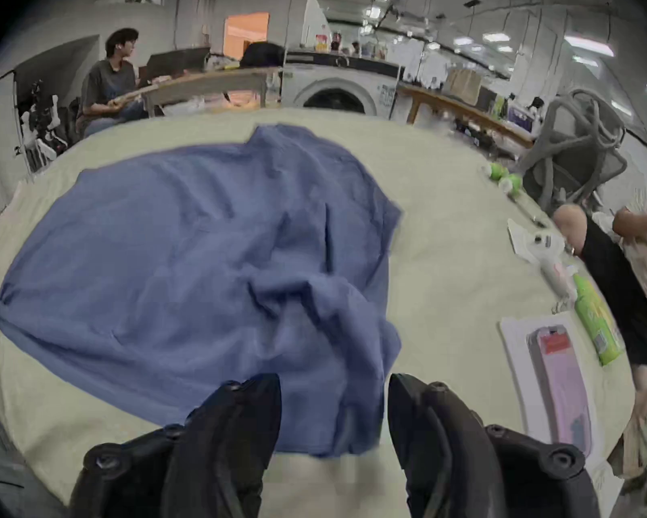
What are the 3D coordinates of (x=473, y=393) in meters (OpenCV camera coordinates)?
(0.113, 0.100, 0.129)

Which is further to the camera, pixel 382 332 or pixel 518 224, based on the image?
pixel 518 224

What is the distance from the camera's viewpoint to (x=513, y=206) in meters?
0.392

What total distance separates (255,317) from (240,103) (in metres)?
1.780

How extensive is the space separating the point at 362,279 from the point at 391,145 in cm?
44.5

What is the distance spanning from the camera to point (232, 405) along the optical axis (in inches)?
2.62

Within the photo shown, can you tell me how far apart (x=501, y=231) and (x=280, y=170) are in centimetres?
34.9

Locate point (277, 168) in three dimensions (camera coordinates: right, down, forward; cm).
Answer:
(-6.2, -12.2, 29.1)

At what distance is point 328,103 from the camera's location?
41.85 inches

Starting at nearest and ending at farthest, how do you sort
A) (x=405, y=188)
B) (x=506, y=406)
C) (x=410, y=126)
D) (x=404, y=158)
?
(x=506, y=406) < (x=405, y=188) < (x=404, y=158) < (x=410, y=126)

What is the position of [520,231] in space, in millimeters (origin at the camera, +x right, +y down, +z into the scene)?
(333, -53, 292)

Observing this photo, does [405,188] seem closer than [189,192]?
No

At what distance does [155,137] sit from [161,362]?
0.668 m

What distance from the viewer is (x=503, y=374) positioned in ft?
0.450

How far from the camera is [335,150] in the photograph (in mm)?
363

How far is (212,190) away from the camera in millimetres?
264

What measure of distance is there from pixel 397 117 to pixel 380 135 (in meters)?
0.739

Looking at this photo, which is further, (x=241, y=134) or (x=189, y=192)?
(x=241, y=134)

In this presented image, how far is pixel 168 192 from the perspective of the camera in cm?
26.1

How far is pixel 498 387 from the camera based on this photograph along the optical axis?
130 mm

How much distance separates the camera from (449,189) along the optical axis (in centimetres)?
36.4

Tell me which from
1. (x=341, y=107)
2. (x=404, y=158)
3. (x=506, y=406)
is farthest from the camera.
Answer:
(x=341, y=107)
